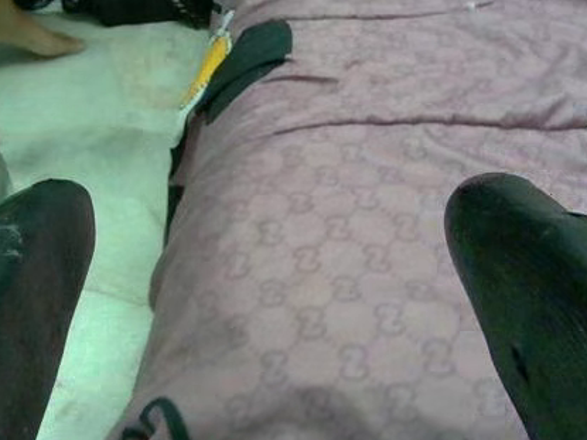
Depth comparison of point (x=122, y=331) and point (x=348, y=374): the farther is point (x=122, y=331).
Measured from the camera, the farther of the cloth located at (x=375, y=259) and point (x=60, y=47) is point (x=60, y=47).
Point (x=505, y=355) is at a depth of 4 inches.
